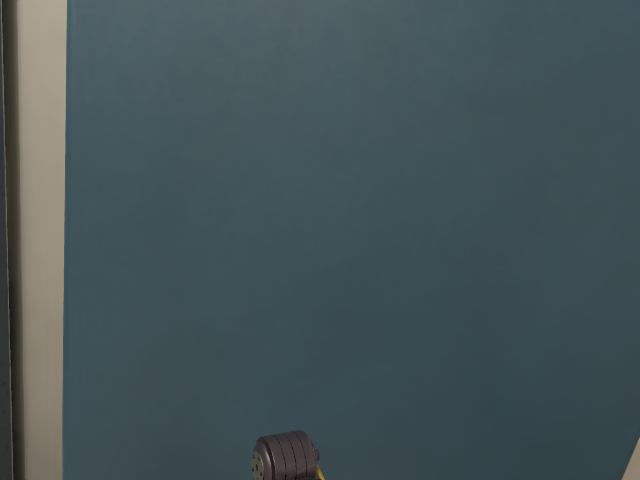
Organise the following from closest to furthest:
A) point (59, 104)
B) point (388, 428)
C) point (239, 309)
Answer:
point (239, 309) → point (388, 428) → point (59, 104)

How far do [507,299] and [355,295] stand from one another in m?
0.319

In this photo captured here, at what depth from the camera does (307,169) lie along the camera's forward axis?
3.428ft

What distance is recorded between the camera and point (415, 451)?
1239mm

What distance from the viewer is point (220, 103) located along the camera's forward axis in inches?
39.86

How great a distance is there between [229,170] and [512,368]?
74.3cm

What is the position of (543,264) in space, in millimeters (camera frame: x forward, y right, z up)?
(1085, 458, -50)

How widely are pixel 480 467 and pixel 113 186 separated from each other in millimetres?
1039

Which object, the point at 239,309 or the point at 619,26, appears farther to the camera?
the point at 239,309

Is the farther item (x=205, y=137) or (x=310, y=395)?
(x=310, y=395)

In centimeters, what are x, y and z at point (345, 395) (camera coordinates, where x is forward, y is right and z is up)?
(120.0, 5.8, -35.3)

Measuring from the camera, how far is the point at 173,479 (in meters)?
1.294

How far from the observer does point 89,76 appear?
1007mm

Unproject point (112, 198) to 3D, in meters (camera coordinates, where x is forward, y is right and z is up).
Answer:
(1.079, -0.423, 0.085)

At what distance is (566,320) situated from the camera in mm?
1122

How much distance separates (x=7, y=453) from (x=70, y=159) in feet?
3.311

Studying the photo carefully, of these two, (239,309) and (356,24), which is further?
(239,309)

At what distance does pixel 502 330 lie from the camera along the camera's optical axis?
113.5 cm

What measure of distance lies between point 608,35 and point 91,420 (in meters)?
1.355

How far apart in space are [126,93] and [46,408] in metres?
1.114

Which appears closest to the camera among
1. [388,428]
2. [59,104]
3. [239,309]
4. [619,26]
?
[619,26]

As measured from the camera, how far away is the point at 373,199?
1.058 metres

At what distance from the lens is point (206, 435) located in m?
1.250
